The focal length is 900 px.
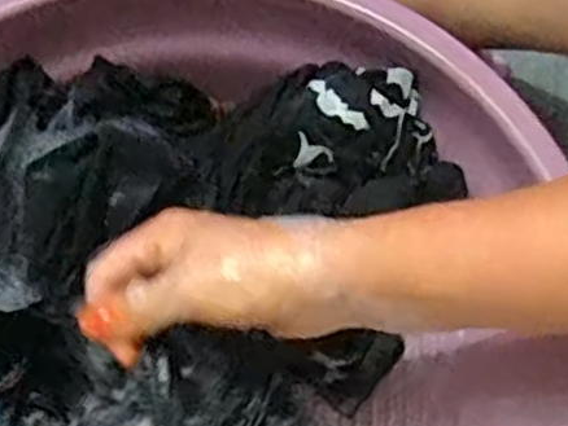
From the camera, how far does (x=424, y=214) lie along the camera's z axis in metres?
0.385

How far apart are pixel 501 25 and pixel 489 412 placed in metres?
0.230

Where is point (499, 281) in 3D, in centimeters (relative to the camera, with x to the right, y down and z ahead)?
(9.1, 2.9, 37.4)

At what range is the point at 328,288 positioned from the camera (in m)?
0.386

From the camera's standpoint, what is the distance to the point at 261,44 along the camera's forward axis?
1.880 feet

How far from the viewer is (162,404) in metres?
0.424

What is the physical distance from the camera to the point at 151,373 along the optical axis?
42.4 cm

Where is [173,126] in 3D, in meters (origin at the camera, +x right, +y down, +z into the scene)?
(-0.064, -0.050, 0.539)

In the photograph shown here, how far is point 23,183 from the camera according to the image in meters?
0.431

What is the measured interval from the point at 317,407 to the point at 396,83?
0.192 meters

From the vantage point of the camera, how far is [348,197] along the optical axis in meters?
0.519

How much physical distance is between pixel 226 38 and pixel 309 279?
0.241 m

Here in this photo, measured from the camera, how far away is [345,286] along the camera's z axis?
0.386 meters

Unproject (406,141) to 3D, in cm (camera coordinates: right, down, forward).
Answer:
(7.1, -4.0, 52.3)

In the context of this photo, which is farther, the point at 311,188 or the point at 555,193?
the point at 311,188

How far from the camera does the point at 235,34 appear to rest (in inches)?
22.65

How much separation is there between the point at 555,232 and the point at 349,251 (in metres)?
0.086

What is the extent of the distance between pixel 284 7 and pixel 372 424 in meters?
0.252
